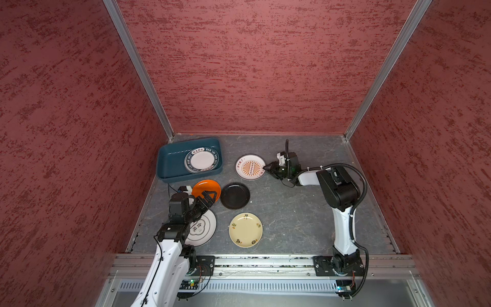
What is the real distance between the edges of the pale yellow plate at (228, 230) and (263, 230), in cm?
15.8
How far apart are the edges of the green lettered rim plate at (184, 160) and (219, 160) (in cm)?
19.7
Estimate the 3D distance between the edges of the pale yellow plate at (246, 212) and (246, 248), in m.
0.15
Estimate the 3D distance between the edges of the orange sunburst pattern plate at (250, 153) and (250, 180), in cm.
17.2
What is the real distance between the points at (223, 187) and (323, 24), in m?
0.88
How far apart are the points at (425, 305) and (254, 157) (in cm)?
92.7
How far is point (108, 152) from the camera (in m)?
0.73
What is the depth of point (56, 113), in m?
0.54
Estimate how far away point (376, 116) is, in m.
1.02
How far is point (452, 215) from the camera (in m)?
0.62
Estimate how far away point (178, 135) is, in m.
1.26
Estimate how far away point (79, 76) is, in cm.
60.7
